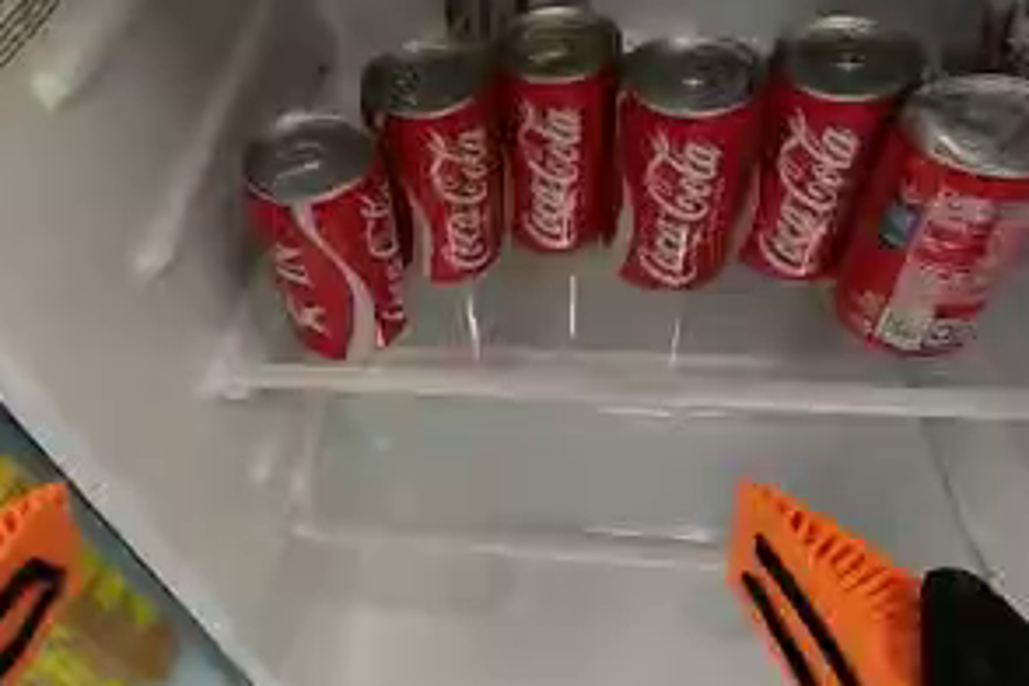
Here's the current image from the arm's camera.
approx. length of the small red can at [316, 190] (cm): 10.7
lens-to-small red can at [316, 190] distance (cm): 31.5
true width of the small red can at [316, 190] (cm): 4.9
